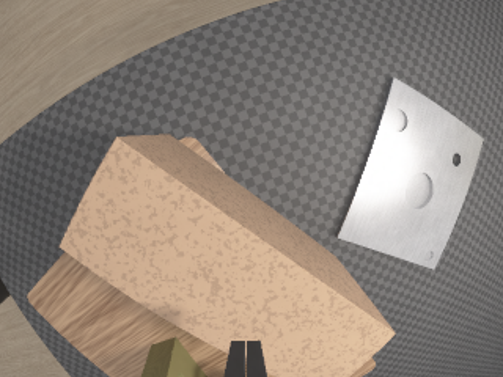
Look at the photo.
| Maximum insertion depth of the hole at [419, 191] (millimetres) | 7 |
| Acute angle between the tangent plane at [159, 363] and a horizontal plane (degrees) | 90 |
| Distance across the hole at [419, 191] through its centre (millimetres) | 42 |
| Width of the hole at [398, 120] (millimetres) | 25 |
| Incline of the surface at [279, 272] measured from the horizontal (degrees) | 0 |
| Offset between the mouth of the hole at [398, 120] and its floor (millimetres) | 5 |
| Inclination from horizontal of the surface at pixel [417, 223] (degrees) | 0 |
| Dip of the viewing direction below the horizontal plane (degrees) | 78 |
